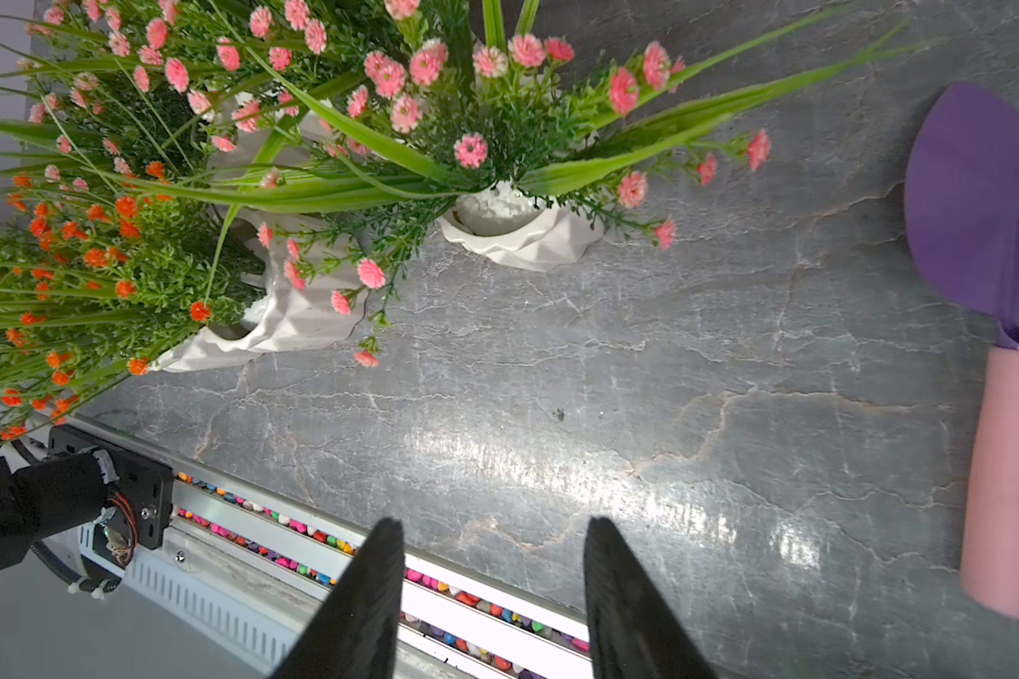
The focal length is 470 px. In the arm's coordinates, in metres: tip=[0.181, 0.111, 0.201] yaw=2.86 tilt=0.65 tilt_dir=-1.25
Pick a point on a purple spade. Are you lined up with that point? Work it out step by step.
Purple spade: at (1006, 240)
Where the gripper would land if lowered vertically: (623, 397)
Offset right in the picture ≈ 0.155 m
Offset up in the picture ≈ 0.073 m
Picture right, in the arm's axes = (cos(yaw), sin(yaw)) = (cos(2.86), sin(2.86)) = (-0.961, 0.278)
Picture up, in the arm's axes = (-sin(yaw), cos(yaw)) = (-0.278, -0.961)
Move = offset right × picture right + offset up × picture up = 0.155 × (-0.961, 0.278) + 0.073 × (-0.278, -0.961) = (-0.169, -0.027) m
New position = tip + move = (0.181, 0.111) + (-0.169, -0.027) = (0.012, 0.084) m
Distance to move = √((-0.169)² + (-0.027)²) = 0.171 m
Lined up (within 0.02 m)? 0.171 ≥ 0.02, so no
